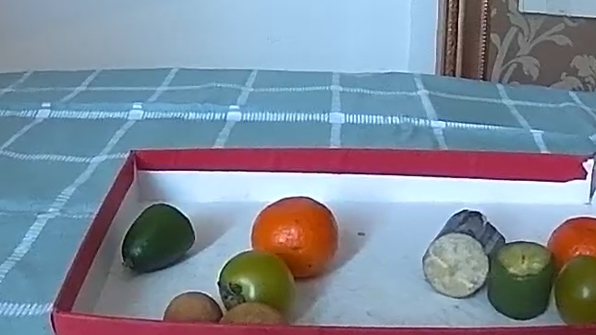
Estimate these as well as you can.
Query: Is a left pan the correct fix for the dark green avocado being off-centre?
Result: Yes.
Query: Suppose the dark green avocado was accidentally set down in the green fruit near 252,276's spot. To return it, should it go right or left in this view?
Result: Left.
